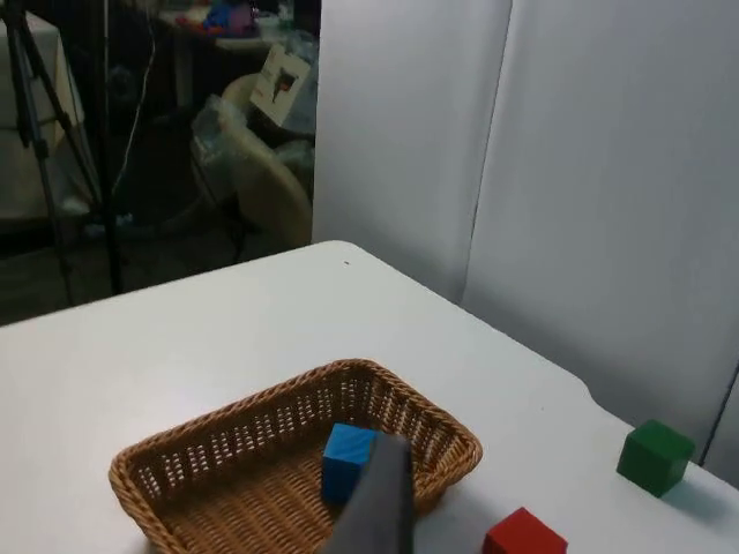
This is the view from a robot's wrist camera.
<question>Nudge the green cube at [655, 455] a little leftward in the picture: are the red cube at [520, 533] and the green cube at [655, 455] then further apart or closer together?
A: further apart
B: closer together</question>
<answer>B</answer>
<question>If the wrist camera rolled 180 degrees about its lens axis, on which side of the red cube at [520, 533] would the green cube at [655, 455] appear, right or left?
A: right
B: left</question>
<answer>B</answer>
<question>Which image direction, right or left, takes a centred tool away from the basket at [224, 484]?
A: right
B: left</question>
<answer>A</answer>
